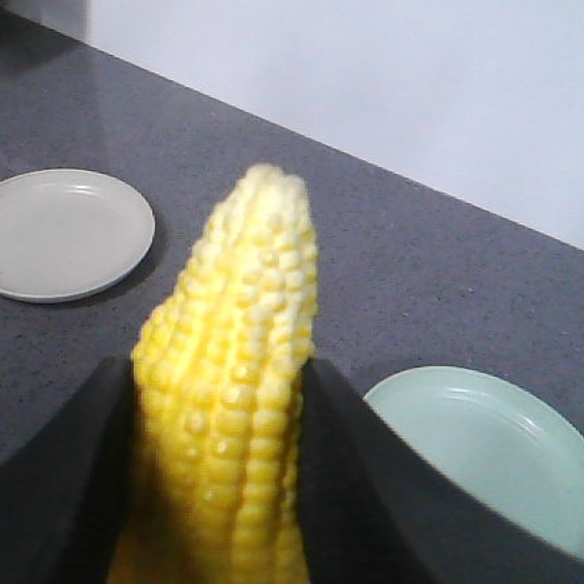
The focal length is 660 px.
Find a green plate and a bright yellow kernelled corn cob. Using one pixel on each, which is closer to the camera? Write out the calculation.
Green plate: pixel (480, 429), depth ≈ 52.9 cm
Bright yellow kernelled corn cob: pixel (222, 350), depth ≈ 10.5 cm
Compare the depths: 10.5 < 52.9
Closer to the camera: bright yellow kernelled corn cob
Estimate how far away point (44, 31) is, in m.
1.064
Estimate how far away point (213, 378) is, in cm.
10.4
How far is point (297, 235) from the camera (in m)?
0.110
